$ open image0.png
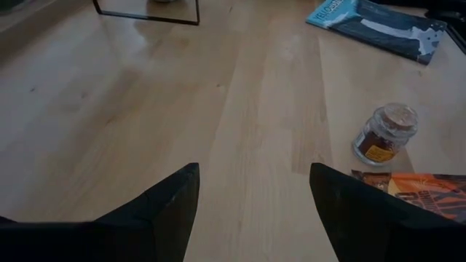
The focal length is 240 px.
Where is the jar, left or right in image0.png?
right
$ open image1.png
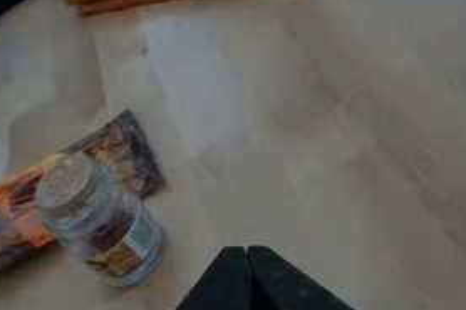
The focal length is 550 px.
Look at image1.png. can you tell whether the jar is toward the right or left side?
left
